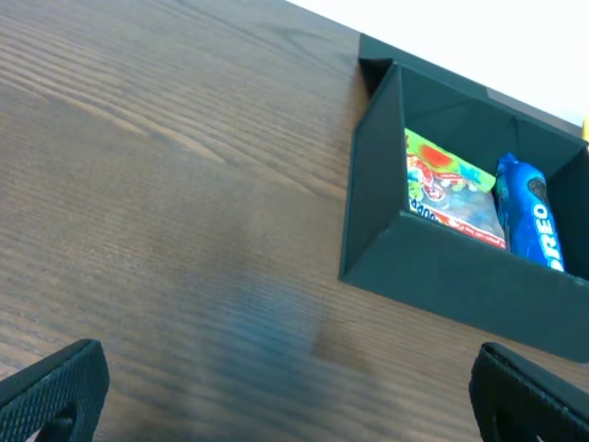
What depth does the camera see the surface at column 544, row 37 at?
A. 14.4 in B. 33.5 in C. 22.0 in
C. 22.0 in
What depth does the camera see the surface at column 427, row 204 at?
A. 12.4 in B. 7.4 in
A. 12.4 in
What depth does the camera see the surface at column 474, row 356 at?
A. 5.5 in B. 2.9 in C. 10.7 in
C. 10.7 in
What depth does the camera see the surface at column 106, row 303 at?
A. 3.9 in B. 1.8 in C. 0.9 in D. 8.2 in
D. 8.2 in
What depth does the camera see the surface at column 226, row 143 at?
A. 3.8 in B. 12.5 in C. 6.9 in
B. 12.5 in
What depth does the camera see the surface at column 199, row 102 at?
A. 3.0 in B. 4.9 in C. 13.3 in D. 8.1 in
C. 13.3 in
